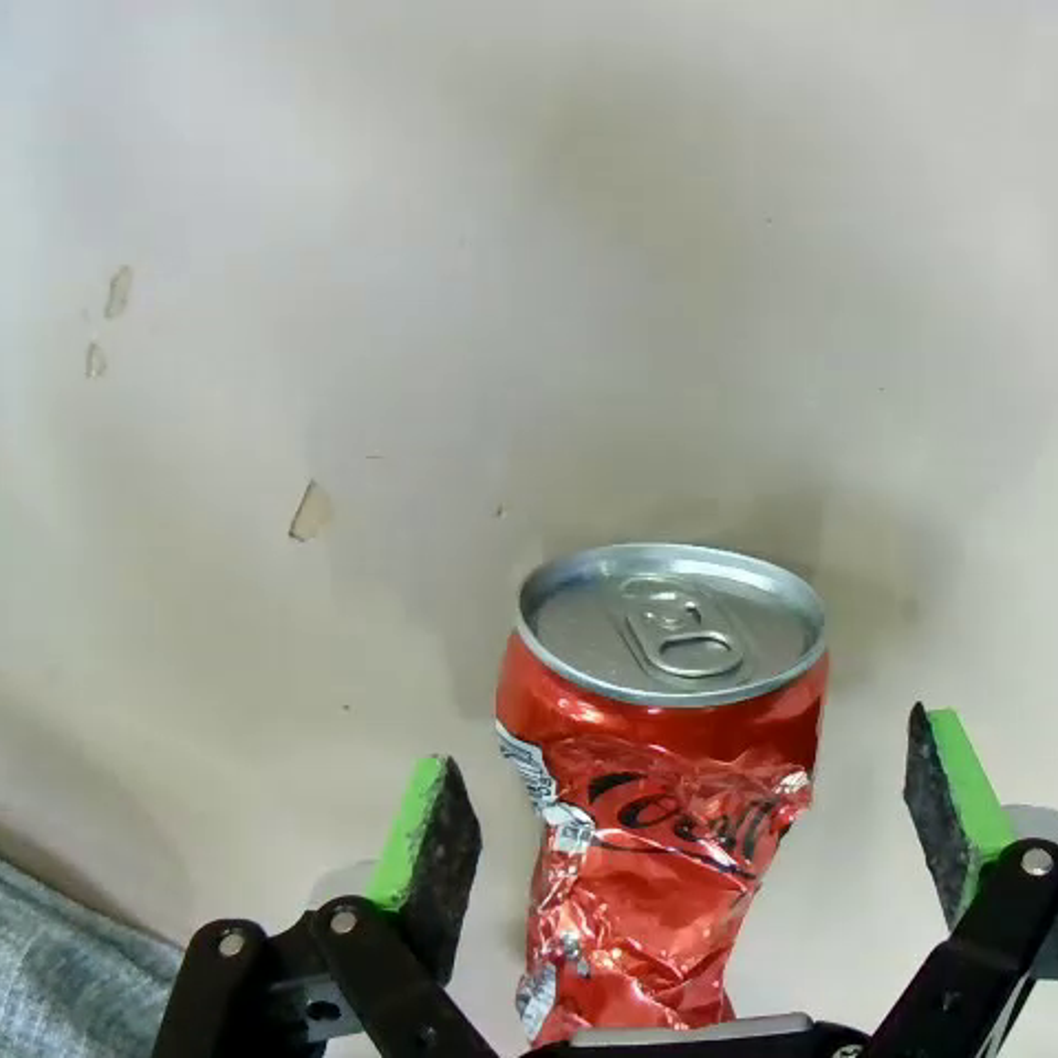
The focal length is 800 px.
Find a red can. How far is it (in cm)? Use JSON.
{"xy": [660, 794], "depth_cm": 11.8}
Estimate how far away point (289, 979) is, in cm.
9.0
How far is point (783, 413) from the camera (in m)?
0.143
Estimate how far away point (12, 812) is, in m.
0.159
